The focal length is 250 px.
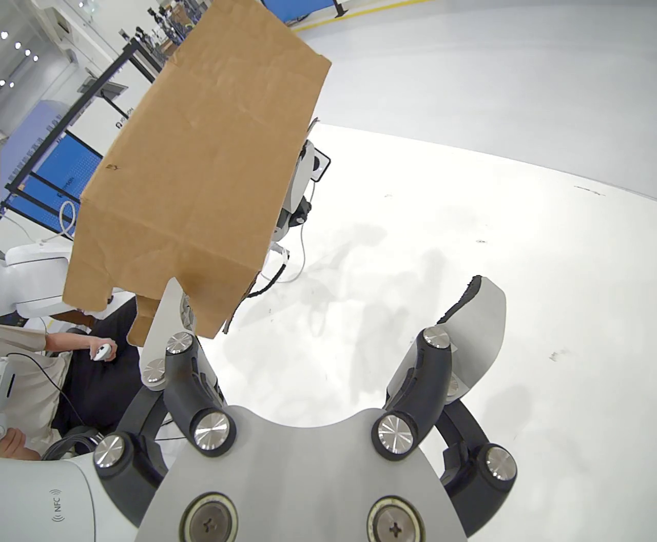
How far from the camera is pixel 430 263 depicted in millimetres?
353

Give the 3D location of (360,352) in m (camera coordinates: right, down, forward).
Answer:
(0.074, 0.123, 0.348)

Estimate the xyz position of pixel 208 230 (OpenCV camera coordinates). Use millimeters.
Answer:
(-49, -18, 122)

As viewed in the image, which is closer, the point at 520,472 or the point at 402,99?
the point at 520,472

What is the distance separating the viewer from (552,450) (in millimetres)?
207

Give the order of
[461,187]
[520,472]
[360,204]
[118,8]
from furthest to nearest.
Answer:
[118,8], [360,204], [461,187], [520,472]

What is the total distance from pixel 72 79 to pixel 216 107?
6.427 meters

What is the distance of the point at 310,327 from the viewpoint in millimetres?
407

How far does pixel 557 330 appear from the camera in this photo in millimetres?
245

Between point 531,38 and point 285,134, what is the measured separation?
222.6 cm

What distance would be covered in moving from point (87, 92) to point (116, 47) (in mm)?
4801

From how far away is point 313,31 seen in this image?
3173 mm

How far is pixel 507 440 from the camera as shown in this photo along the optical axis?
0.229 metres

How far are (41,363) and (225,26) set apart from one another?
3.951 ft

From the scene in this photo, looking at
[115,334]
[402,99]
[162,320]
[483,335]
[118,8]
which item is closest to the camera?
[483,335]

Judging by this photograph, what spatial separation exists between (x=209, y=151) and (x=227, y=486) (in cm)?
13.1

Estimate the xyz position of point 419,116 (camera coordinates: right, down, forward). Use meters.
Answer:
(0.706, -0.945, 1.471)

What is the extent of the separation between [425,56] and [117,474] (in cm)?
250.7

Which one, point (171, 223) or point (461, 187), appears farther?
point (461, 187)

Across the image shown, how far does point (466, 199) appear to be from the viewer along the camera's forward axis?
1.202 feet

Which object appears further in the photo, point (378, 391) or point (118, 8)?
point (118, 8)

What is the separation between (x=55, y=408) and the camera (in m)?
0.813

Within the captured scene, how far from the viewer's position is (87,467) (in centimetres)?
31.4
